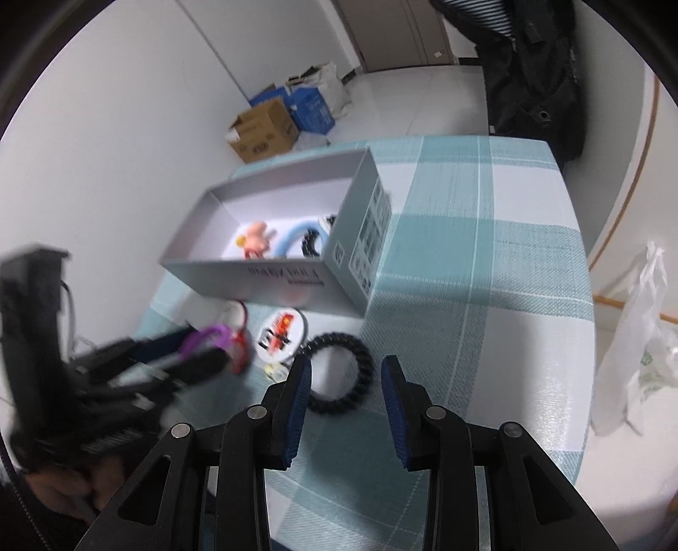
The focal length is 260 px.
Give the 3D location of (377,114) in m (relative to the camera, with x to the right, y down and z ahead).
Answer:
(0.172, -0.987, 1.186)

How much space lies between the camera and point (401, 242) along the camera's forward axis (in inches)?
7.22

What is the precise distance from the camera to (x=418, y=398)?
0.08 meters

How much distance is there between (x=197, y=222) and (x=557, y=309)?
30.5cm

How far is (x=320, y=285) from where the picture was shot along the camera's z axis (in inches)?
5.33

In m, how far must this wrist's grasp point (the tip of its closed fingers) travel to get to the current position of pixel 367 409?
0.03

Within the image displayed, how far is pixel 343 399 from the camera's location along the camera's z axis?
0.14 metres

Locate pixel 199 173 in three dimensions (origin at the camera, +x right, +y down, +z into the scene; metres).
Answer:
(-0.641, -0.525, 0.924)

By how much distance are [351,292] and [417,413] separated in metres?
0.08

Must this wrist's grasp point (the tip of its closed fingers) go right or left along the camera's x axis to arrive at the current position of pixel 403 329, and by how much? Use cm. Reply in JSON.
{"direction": "right", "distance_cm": 3.3}

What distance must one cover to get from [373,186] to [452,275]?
78 mm

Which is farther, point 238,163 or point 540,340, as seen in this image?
point 238,163

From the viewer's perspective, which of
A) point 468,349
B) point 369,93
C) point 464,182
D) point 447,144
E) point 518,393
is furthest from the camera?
point 369,93

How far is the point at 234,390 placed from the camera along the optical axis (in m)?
0.17

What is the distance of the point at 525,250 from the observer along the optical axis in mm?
142

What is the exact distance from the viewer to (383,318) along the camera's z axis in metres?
0.16

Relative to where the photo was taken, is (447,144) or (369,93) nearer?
(447,144)

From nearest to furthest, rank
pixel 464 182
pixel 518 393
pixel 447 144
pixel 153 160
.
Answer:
pixel 518 393, pixel 464 182, pixel 447 144, pixel 153 160

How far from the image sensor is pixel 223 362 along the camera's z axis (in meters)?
0.15

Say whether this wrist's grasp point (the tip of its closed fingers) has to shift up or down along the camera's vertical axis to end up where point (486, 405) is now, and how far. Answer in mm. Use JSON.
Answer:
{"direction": "down", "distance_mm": 20}

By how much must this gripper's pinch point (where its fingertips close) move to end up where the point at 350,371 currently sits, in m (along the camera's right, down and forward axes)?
(0.001, 0.009, 0.020)

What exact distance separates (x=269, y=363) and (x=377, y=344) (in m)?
0.07

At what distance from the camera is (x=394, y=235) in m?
0.19

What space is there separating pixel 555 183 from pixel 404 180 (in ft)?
0.46

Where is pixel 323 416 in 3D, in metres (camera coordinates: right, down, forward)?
(-0.013, 0.071, 0.140)

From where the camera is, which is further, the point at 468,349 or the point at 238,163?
the point at 238,163

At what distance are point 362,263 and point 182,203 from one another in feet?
3.55
